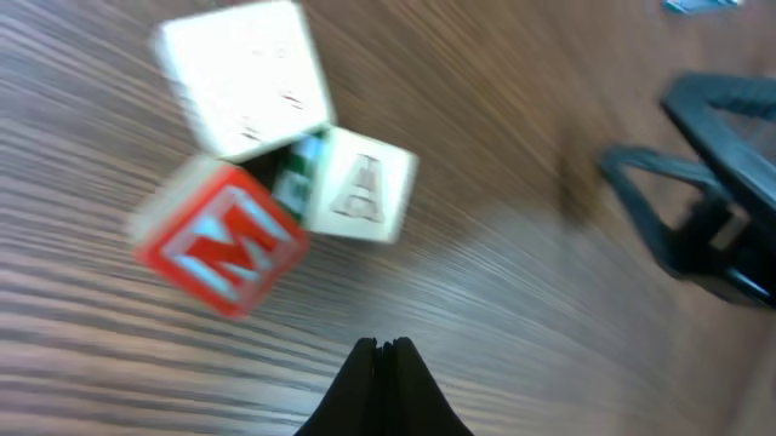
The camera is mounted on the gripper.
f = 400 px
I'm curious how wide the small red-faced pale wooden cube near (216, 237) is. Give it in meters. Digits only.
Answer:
0.041
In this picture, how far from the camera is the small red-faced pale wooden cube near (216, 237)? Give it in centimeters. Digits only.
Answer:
9.3
